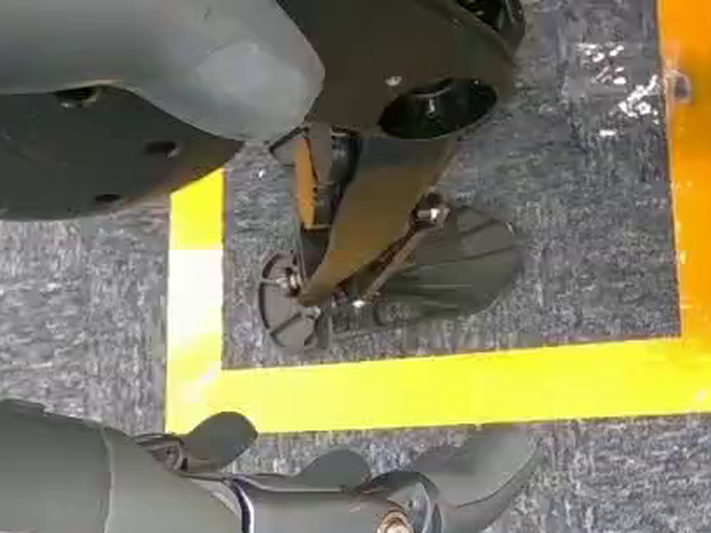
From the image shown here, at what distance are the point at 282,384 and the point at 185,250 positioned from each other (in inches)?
6.97

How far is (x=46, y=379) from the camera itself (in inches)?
30.82

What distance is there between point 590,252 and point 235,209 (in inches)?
13.47

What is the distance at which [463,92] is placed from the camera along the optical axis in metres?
0.314

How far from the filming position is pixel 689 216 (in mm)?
626

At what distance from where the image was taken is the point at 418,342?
2.195 feet

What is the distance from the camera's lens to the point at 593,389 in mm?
616

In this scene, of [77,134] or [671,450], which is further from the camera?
[671,450]

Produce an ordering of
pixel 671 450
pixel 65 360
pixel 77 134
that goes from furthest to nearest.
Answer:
pixel 65 360, pixel 671 450, pixel 77 134

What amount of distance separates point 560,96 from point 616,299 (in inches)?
7.49

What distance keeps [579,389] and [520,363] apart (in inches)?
2.06

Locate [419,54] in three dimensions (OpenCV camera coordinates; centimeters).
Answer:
(2.2, -7.3, 26.5)

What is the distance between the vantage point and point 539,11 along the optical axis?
708 millimetres

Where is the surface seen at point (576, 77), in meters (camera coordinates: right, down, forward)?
(0.195, -0.167, 0.684)

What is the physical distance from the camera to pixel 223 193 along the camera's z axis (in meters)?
0.769

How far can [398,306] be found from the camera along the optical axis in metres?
0.671

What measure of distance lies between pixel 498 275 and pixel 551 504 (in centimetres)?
19.6

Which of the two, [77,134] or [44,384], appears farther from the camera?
[44,384]

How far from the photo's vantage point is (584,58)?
0.685 meters

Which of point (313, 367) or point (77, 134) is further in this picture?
point (313, 367)

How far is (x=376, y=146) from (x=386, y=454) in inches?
14.91

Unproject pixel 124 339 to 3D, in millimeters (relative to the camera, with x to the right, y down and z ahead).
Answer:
(-238, 76, 763)

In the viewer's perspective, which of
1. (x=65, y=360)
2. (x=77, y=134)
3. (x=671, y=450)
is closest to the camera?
(x=77, y=134)
